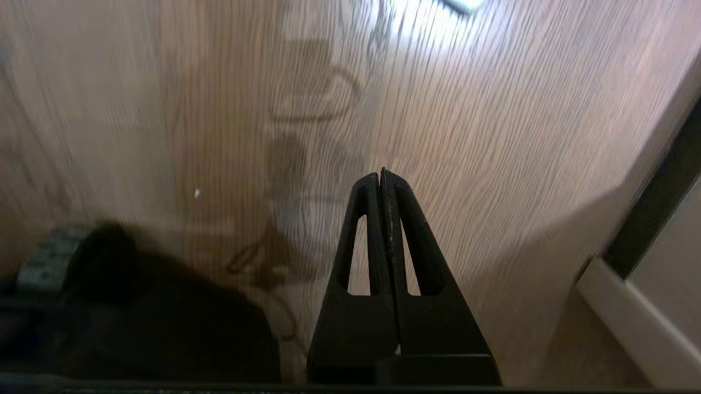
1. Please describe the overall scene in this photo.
The photo looks down at a wood-grain floor, with a black two-fingered gripper extending in from the bottom edge. A dark object lies in shadow at the lower left, and white trim beside a dark strip is visible at the right. Bright light reflects off the floor near the top, where part of a pale object can be seen.
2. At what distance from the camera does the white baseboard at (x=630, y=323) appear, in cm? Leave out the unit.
44.2
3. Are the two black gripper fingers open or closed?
The two black gripper fingers are closed, with their tips together.
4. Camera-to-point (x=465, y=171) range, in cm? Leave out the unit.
46.4
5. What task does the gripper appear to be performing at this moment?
No clear task; it is held above the floor, grasping nothing.
